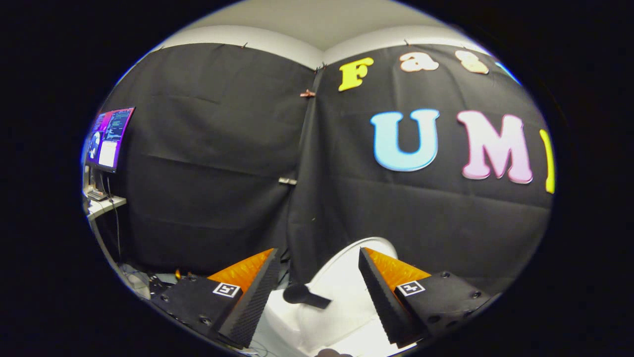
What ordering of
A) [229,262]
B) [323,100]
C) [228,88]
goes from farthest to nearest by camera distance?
[323,100] > [229,262] > [228,88]

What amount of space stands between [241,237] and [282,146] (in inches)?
29.64

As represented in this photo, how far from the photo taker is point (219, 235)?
2.715 ft

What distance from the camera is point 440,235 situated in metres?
0.49

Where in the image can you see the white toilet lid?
(342, 277)

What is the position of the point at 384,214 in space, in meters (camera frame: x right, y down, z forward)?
(0.299, 0.159, 0.717)

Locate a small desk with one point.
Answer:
(105, 204)

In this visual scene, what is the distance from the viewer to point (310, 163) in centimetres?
110.1

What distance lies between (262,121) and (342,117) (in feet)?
1.73

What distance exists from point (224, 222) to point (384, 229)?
89.6 cm

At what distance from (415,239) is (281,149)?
96.4 centimetres

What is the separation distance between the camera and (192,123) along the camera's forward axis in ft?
2.00

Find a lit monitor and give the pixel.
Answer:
(109, 139)

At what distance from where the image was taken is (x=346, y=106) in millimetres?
989

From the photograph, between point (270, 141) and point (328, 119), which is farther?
point (328, 119)

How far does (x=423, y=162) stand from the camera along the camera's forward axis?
1.988 feet

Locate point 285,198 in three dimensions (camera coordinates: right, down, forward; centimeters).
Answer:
(-25.2, 10.9, 112.2)

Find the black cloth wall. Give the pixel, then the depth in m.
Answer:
(223, 163), 0.785 m

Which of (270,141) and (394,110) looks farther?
(270,141)

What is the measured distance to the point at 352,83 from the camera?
0.96 metres

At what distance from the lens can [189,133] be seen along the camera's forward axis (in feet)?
2.02
